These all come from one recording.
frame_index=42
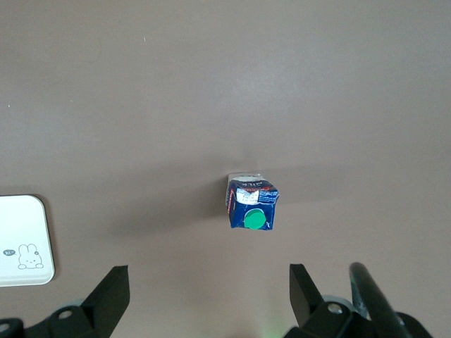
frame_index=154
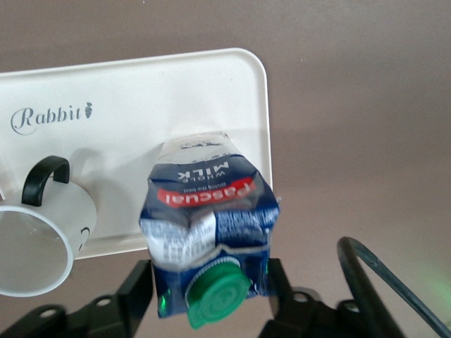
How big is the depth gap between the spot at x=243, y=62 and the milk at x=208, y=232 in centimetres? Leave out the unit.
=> 15.9
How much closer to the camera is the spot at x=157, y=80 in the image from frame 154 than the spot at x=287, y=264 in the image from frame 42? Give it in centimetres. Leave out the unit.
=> 36.4
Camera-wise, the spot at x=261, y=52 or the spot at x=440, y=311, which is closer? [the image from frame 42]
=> spot at x=261, y=52
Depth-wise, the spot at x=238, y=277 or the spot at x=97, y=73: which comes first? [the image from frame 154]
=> spot at x=238, y=277
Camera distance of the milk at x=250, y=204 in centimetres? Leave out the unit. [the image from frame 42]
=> 41.4
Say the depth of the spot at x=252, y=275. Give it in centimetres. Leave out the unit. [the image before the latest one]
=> 65.5
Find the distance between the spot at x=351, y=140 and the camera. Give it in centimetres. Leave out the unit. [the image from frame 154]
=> 33.8
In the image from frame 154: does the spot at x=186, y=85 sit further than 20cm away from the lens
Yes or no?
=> Yes.
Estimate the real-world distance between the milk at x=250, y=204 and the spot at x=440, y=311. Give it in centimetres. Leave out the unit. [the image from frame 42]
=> 63.7
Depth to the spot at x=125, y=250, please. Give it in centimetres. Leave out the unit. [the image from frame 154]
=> 34.3
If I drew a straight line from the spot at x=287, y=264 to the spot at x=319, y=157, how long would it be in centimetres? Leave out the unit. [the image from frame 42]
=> 26.7
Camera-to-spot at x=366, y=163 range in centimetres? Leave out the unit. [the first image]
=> 60.7
